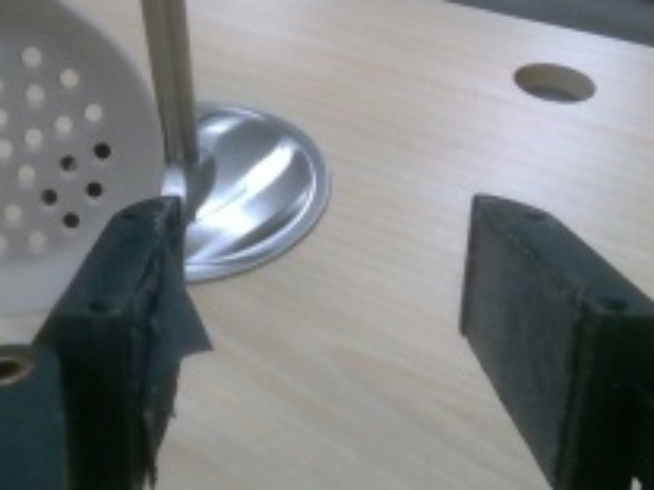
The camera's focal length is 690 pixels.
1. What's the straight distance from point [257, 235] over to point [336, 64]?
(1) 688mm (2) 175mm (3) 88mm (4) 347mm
2
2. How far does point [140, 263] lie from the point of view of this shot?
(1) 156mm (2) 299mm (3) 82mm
3
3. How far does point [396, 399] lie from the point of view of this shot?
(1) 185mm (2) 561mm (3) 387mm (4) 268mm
4
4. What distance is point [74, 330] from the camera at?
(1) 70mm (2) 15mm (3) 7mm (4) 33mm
1
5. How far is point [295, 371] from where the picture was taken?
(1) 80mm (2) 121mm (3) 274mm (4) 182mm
3
